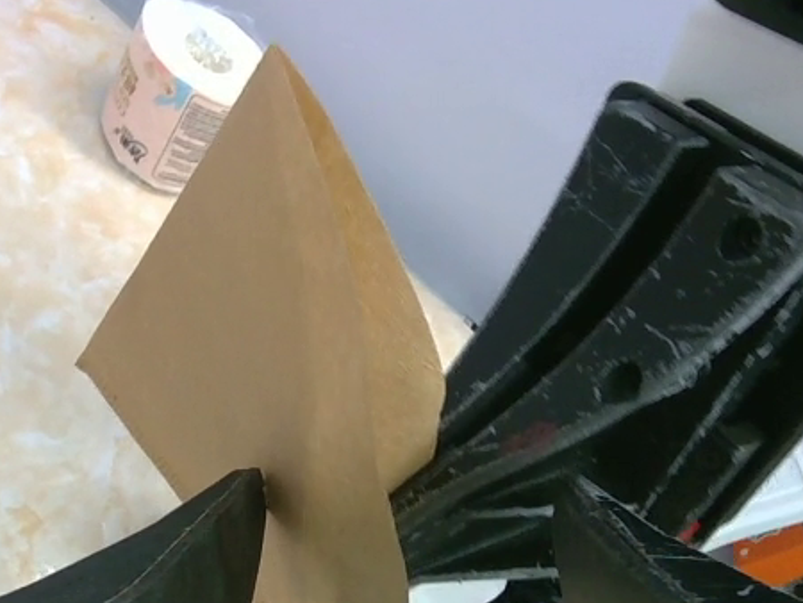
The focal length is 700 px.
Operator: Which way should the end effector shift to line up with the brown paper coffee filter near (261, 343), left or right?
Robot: left
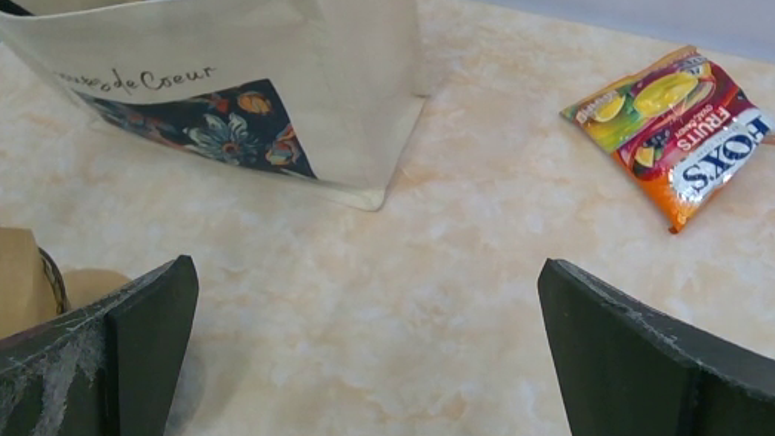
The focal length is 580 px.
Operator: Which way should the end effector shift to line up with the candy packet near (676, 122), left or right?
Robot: right
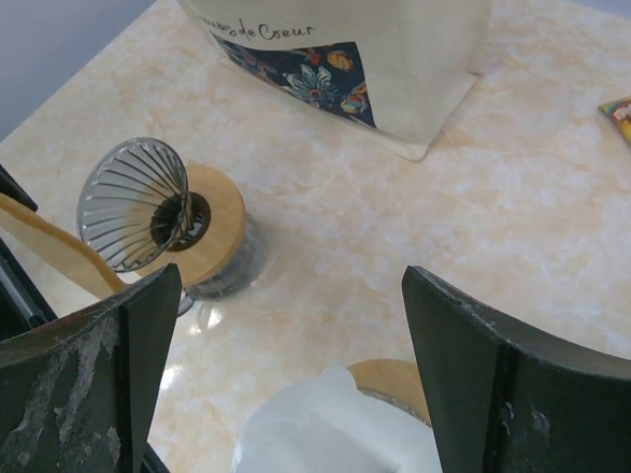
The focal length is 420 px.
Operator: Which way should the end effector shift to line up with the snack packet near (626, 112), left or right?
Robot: right
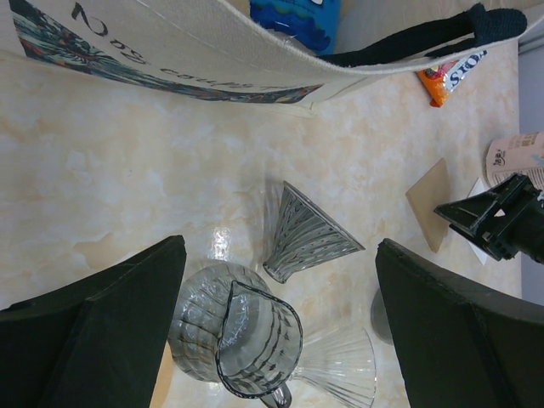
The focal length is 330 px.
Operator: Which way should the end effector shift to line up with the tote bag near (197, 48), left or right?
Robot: left
